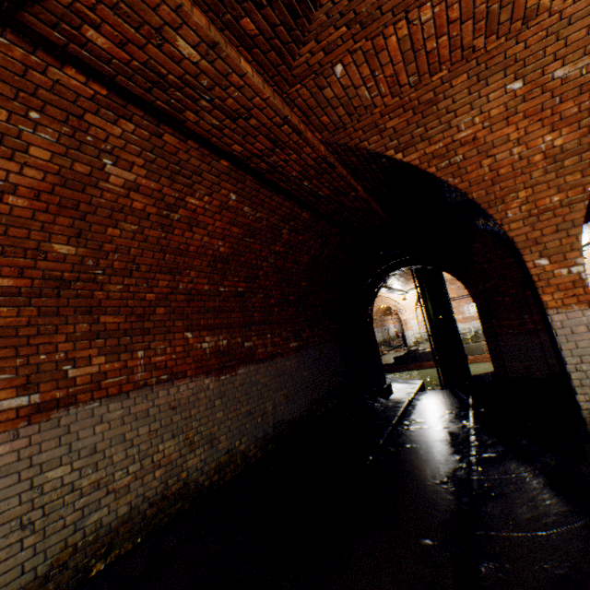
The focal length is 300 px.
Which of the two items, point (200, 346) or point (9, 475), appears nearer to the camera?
point (9, 475)

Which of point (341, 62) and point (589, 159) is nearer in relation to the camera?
point (341, 62)

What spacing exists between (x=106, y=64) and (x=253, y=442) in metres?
5.26

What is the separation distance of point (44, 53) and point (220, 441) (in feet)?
15.5

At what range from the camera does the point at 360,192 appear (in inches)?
191

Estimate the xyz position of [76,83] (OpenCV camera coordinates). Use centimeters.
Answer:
(-167, -162, 226)

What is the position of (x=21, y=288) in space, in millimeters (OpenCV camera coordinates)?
(-2582, -65, 2787)

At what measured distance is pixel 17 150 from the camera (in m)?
2.38

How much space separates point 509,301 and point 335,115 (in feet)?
24.7

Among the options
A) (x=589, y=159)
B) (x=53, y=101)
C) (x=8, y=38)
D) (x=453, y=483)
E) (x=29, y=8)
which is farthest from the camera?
(x=453, y=483)

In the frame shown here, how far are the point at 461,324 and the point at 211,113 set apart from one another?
23.2m

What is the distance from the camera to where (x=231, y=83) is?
244 cm

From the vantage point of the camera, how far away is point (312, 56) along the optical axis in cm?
241

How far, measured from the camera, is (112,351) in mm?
3490

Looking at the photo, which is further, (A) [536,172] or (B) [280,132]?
(A) [536,172]

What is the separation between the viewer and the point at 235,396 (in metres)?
5.05

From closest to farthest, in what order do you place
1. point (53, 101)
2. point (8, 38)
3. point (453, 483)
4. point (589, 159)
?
point (8, 38) → point (53, 101) → point (589, 159) → point (453, 483)

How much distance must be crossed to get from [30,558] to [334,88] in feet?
16.6

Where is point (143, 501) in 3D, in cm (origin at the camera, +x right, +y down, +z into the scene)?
(-177, 241, 345)

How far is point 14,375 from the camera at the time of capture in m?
2.73

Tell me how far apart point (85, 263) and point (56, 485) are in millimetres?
2199

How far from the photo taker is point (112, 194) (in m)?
3.07

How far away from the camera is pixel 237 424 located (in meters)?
4.95
